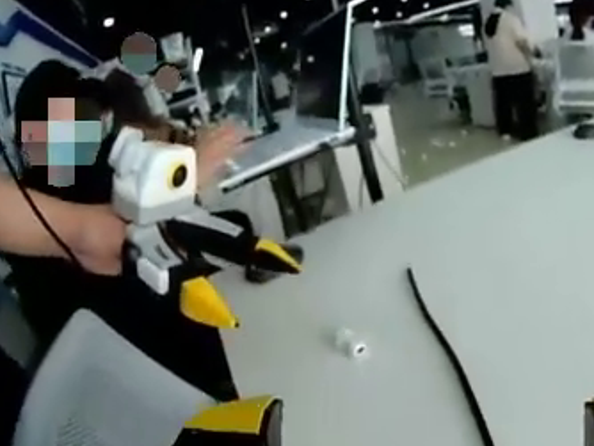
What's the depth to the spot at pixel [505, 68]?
288.3 centimetres
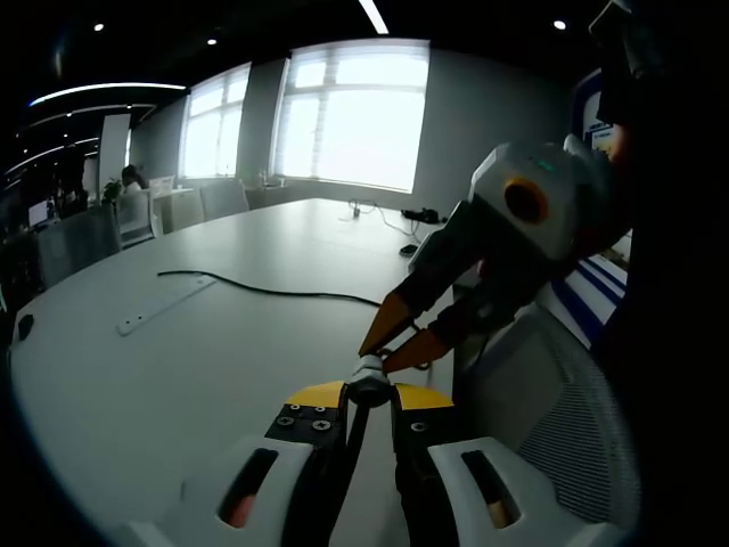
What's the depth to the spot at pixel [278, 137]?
258.5 centimetres
